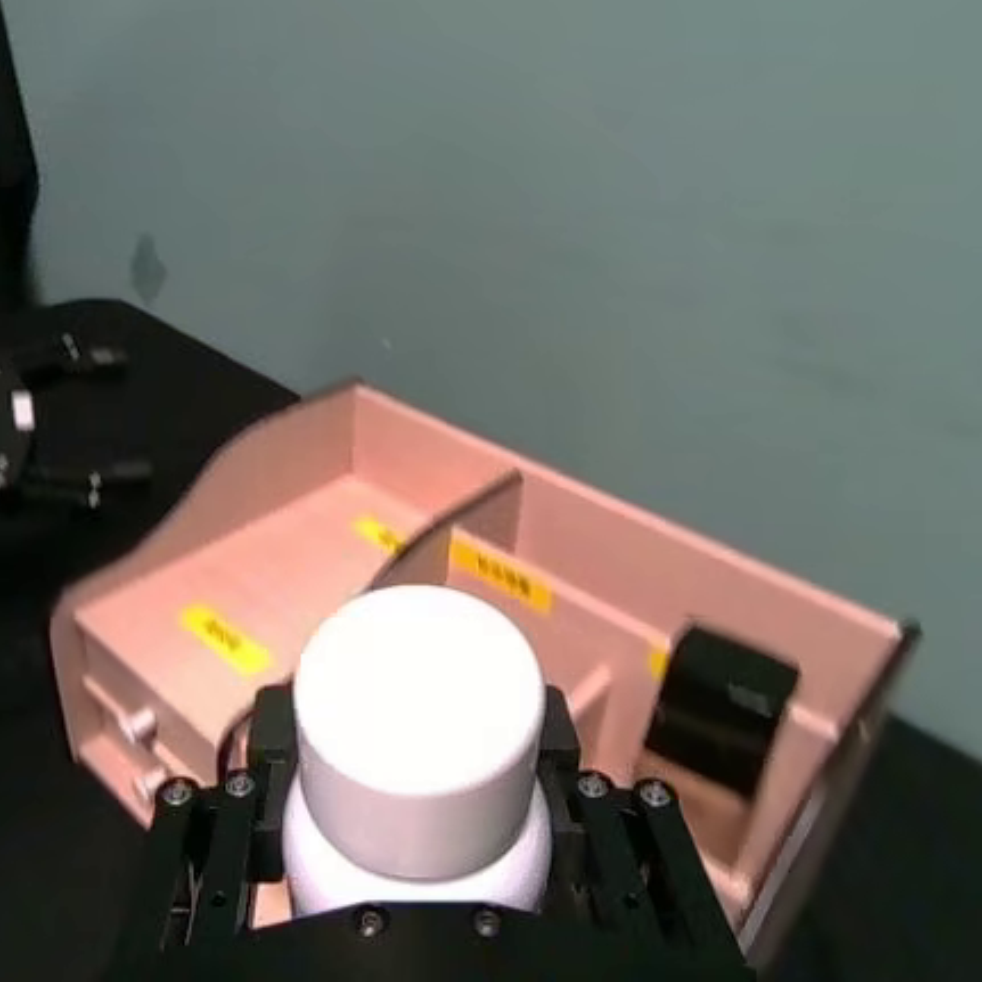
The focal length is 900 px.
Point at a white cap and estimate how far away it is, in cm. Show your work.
Pixel: (415, 686)
Endpoints: (419, 586), (419, 878)
Size in pixels = 878 − 586 = 292 px
Real size ≈ 4.2 cm
Depth = focal length × real size ÷ size in pixels = 900 × 4.2 ÷ 292 = 12.9 cm
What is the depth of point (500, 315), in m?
0.595
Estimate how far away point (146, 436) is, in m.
0.697
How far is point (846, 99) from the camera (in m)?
0.407
